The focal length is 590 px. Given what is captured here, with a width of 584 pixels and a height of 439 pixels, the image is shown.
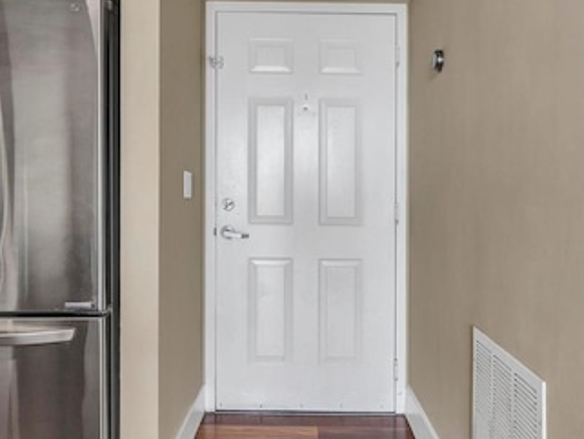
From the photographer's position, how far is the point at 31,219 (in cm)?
204

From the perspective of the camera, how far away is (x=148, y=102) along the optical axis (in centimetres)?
214

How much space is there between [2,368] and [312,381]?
65.1 inches

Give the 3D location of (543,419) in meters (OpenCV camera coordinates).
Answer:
(0.59, 0.47, 1.40)

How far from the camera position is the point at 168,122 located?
2289 mm

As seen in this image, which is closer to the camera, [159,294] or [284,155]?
[159,294]

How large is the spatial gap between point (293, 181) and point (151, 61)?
1.22 metres

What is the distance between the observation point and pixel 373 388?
3.24m

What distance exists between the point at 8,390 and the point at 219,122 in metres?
1.65

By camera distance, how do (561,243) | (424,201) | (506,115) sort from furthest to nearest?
(424,201) → (506,115) → (561,243)

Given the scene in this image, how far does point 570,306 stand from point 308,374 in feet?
7.03

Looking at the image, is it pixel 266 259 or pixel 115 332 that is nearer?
pixel 115 332

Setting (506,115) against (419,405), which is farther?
(419,405)

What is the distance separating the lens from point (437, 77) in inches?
97.7

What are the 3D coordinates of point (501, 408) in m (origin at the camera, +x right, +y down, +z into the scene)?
(0.59, 0.53, 1.68)

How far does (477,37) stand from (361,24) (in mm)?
1336

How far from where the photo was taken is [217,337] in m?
3.22

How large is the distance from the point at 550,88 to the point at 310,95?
1.91 m

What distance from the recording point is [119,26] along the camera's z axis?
213 centimetres

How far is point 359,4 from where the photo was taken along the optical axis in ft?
10.3

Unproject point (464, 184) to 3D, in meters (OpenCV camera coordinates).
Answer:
(0.61, -0.12, 2.07)

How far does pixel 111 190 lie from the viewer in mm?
2126

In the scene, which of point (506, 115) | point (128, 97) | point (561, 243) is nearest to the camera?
point (561, 243)
